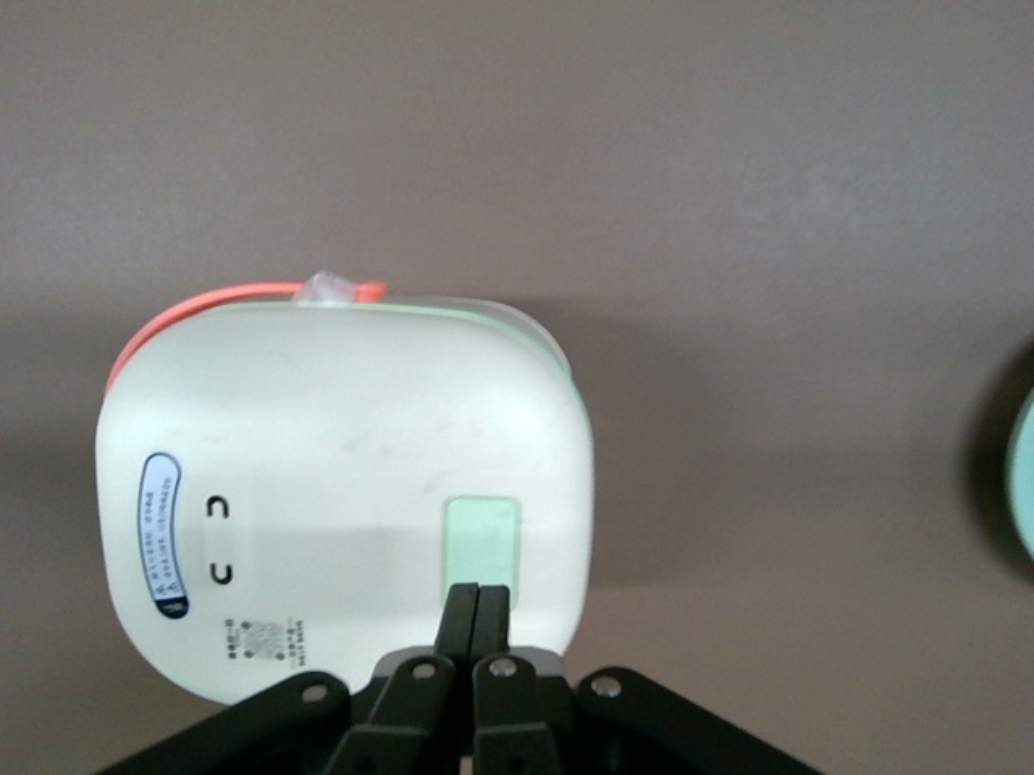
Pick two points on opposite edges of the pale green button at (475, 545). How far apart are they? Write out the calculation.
True size ~ 2.7 cm
Endpoints: (443, 544), (519, 548)
Size in the image = sqrt((519 - 443)**2 + (548 - 544)**2) = 76 px
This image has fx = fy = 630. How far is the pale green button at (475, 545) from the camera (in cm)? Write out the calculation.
Depth = focal length * true size / size in the image = 630 * 2.7 / 76 = 22.4 cm
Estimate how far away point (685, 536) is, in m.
0.406
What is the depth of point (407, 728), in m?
0.089
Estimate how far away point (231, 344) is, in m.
0.212
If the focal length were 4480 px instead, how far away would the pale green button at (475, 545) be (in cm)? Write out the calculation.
Depth = focal length * true size / size in the image = 4480 * 2.7 / 76 = 159.2 cm
